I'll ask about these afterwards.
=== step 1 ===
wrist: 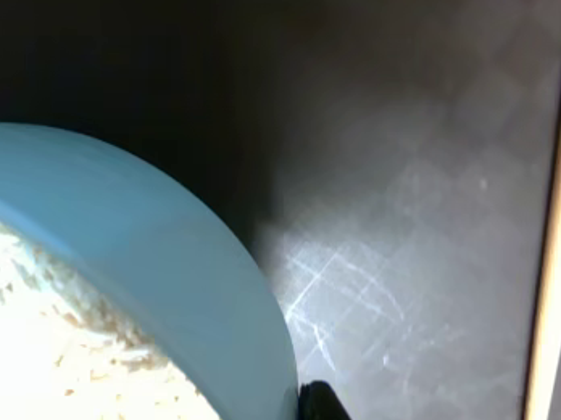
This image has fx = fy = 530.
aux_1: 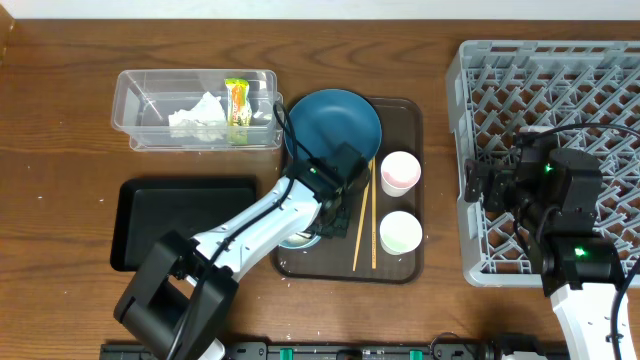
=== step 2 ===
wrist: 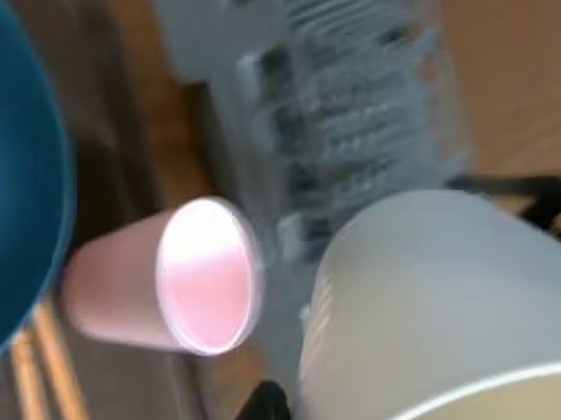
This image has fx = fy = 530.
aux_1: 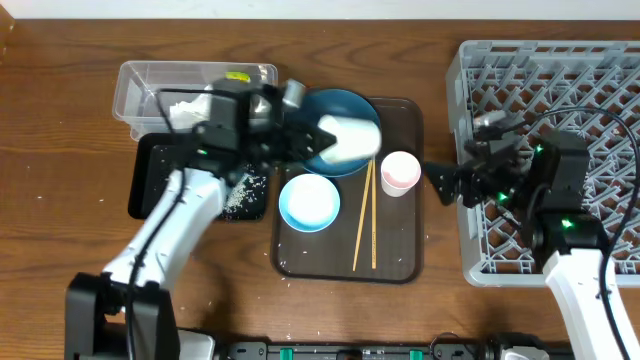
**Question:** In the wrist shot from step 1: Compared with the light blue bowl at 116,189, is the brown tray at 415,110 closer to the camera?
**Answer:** No

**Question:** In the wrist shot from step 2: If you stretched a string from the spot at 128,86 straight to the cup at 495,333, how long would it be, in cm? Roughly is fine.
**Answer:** 33 cm

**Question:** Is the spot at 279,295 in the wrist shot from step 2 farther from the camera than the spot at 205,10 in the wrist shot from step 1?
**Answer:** Yes

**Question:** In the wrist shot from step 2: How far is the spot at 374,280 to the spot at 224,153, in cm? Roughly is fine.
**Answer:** 31 cm

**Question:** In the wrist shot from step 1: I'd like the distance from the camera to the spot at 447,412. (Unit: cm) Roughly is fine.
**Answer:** 15 cm

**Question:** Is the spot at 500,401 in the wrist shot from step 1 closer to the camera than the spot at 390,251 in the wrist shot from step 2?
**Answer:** No

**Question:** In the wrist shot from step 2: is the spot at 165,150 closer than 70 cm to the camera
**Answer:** Yes

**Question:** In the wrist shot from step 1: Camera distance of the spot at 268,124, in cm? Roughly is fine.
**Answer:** 12 cm

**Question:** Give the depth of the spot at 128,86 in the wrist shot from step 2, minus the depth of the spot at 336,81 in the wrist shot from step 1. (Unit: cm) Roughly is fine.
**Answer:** 24 cm

